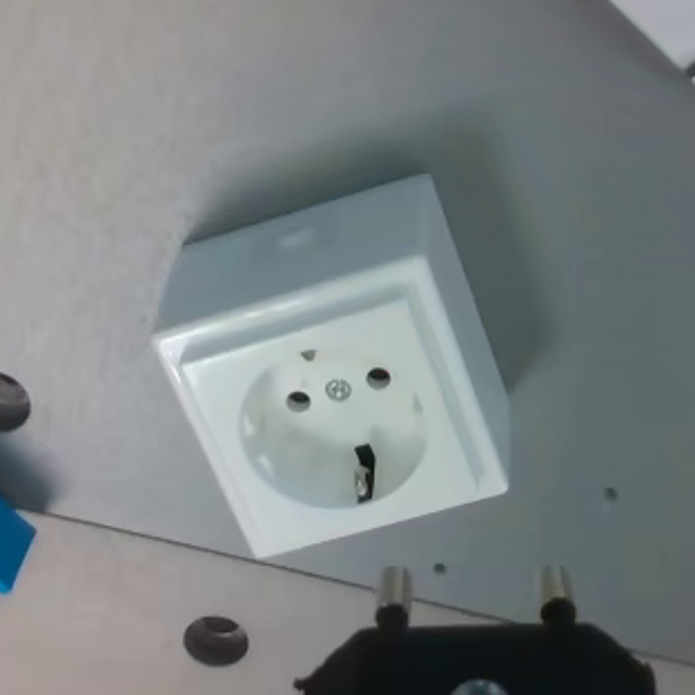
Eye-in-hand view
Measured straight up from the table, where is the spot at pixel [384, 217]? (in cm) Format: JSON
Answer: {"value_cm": 2.1}
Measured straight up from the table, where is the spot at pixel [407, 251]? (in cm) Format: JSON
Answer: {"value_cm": 4.2}
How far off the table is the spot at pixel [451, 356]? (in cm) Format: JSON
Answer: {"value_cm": 4.8}
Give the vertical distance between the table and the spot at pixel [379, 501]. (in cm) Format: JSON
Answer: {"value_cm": 5.2}
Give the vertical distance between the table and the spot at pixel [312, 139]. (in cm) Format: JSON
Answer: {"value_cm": 0.0}
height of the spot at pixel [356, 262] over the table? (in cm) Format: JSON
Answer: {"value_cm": 3.9}
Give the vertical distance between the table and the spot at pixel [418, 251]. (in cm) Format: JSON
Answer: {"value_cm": 4.3}
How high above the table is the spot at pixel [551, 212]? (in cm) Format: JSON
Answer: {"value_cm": 0.0}
